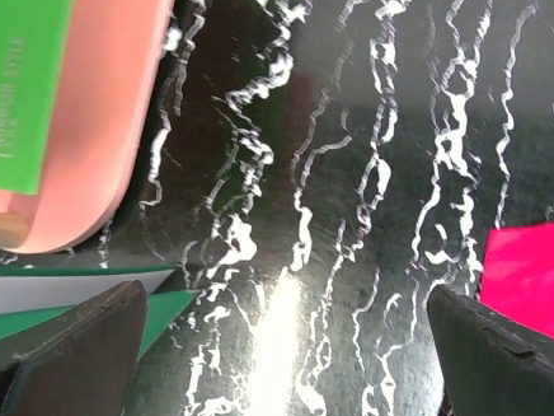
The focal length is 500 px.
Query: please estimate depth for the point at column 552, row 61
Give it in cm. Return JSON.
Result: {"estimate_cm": 38.0}
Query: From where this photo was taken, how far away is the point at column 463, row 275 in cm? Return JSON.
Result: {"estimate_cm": 37.7}
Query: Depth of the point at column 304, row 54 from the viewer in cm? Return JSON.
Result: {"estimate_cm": 42.6}
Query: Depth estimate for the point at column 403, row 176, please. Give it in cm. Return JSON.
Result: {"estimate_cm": 39.6}
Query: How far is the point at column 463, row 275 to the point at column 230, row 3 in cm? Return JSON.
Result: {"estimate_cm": 30.5}
